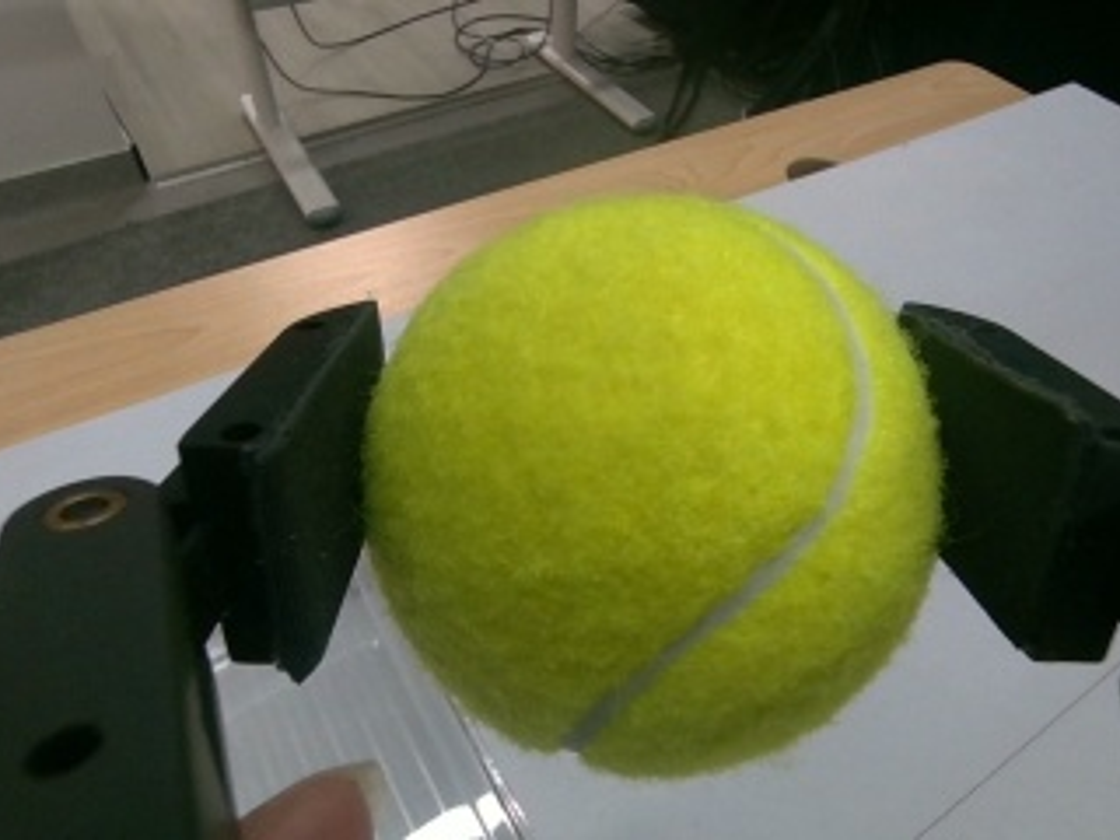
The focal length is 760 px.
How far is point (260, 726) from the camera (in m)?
0.246
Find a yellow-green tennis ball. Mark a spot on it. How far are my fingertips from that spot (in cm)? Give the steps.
Where the fingertips would meet: pixel (621, 387), depth ≈ 10.8 cm
Yellow-green tennis ball: pixel (652, 446), depth ≈ 7.7 cm
Ahead = object depth − fingertip depth = 7.7 − 10.8 = -3.1 cm
Right of the fingertips ≈ 0.2 cm
Down from the fingertips ≈ 0.7 cm
Straight-line distance = √(ahead² + right² + down²) = √((-3.1)² + 0.2² + 0.7²) = 3.2 cm
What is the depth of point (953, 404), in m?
0.095
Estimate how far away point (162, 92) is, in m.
1.876
